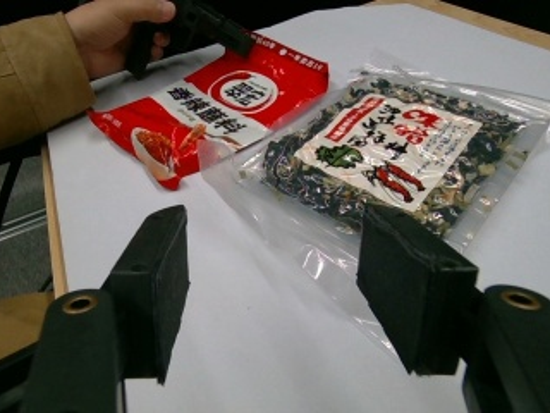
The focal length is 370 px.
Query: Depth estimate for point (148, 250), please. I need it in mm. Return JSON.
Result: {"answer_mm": 76}
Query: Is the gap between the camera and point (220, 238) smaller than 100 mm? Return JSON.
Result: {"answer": false}
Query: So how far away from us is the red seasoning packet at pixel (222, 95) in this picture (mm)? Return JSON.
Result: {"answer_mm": 396}
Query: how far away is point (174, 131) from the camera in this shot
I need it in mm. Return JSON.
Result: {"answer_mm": 330}
